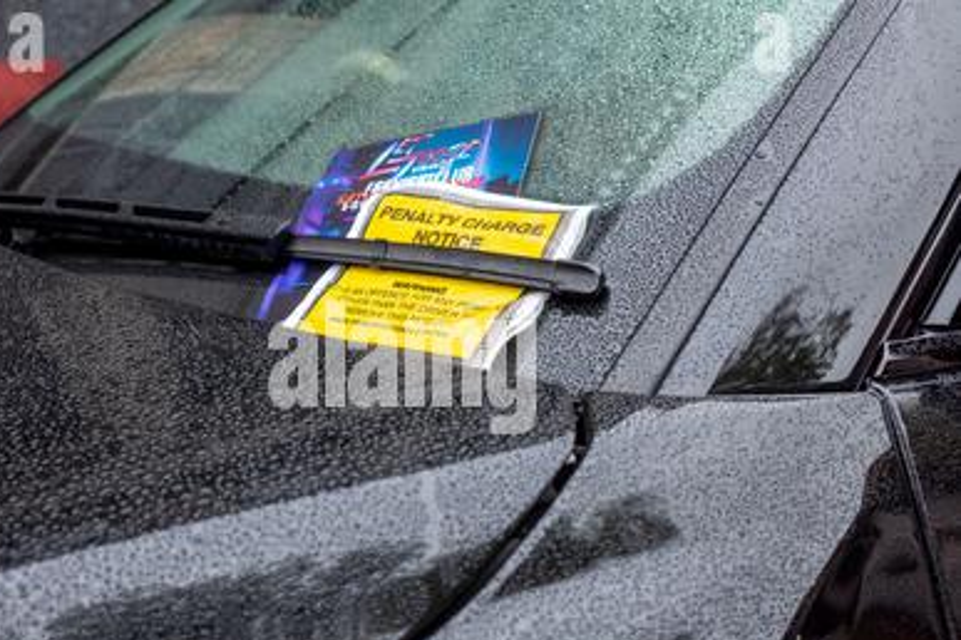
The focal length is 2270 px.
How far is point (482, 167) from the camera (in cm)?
164.2
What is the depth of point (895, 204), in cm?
154.7
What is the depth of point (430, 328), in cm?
151.2
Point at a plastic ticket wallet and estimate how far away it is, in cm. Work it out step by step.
Pixel: (438, 296)
Edges: (286, 326), (589, 217)
Apparent span = sqrt((589 - 286)^2 + (326 - 217)^2) = 322 px
Physical span ≈ 22.0 cm
Distance = focal length * physical span / apparent span = 2270 * 22.0 / 322 = 155.1 cm
